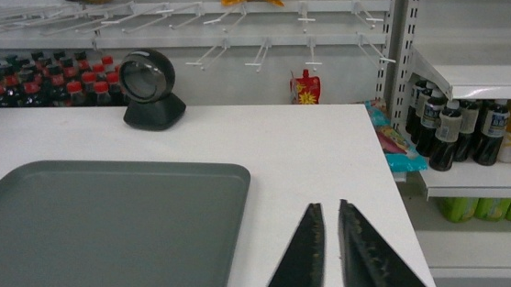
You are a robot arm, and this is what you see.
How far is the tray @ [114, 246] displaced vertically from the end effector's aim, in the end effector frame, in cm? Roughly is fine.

down by 25cm

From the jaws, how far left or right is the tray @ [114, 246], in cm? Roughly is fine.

left by 22cm

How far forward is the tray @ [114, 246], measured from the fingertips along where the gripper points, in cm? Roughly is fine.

around 22cm

